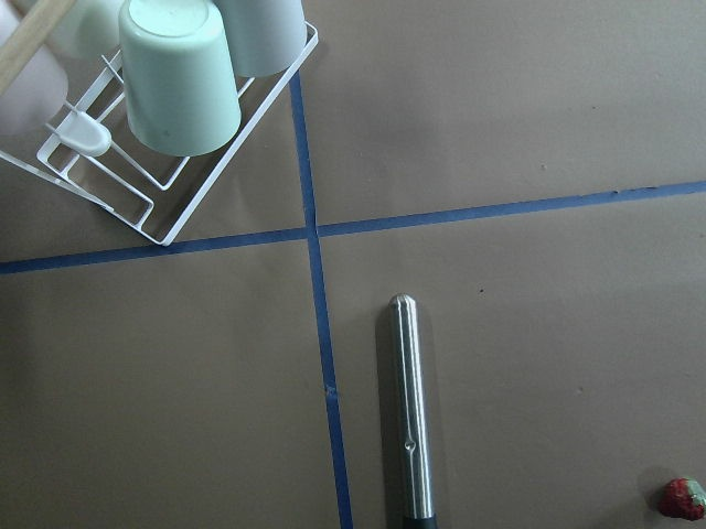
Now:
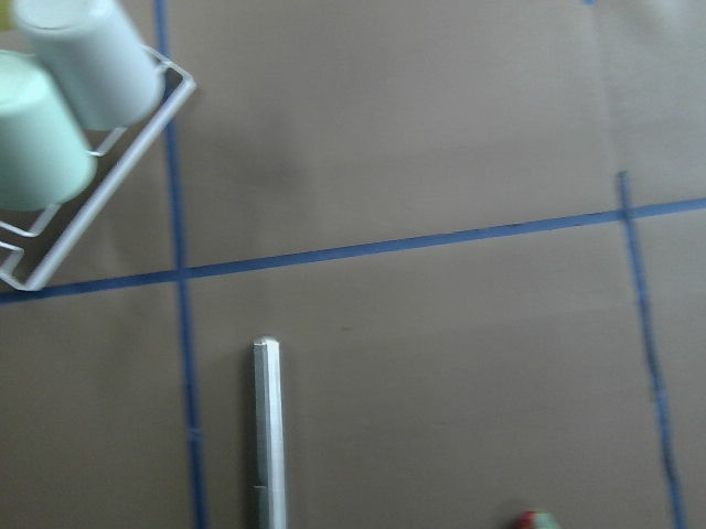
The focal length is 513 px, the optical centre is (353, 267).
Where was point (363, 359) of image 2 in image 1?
[499, 321]
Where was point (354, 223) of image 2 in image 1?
[487, 181]
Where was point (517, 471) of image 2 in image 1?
[659, 437]
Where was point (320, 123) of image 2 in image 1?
[451, 79]
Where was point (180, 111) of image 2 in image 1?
[308, 66]
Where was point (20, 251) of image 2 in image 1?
[151, 205]
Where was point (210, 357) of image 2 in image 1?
[343, 316]
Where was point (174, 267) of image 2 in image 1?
[305, 224]
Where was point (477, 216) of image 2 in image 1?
[614, 175]
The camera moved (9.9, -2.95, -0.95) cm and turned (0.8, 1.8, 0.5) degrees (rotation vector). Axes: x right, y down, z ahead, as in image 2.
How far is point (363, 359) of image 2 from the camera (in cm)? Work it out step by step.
Same point in image 1: (499, 321)
Lens distortion: small
With the camera's turn undone = (499, 321) rotated by (-0.8, -1.8, -0.5) degrees = (482, 327)
Disparity in x = 482 - 363 = 119 px
Pixels from centre = 482 - 353 = 129 px
Depth = (focal length * move right - pixels from centre * move ahead) / disparity = (513 * 9.9 - 129 * (-0.95)) / 119 = (5078.7 - (-122.55)) / 119 = 5201.25 / 119 = 43.7 cm
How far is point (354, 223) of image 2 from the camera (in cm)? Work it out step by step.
Same point in image 1: (487, 181)
Lens distortion: small
With the camera's turn undone = (487, 181) rotated by (-0.8, -1.8, -0.5) degrees = (469, 188)
Disparity in x = 469 - 354 = 115 px
Pixels from centre = 469 - 353 = 116 px
Depth = (focal length * move right - pixels from centre * move ahead) / disparity = (513 * 9.9 - 116 * (-0.95)) / 115 = (5078.7 - (-110.2)) / 115 = 5188.9 / 115 = 45.1 cm
